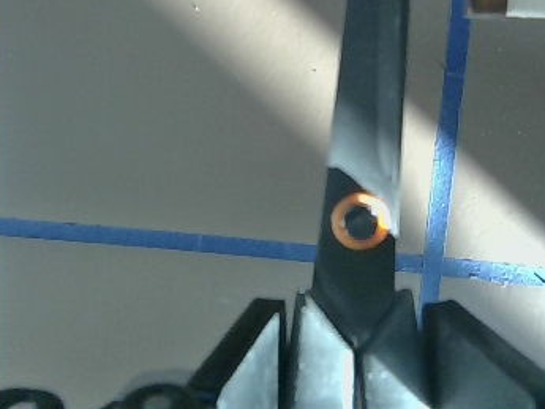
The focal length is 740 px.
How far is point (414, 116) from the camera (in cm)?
36.2
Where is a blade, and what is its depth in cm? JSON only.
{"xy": [356, 289], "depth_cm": 13.7}
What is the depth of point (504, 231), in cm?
37.0
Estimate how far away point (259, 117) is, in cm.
36.7
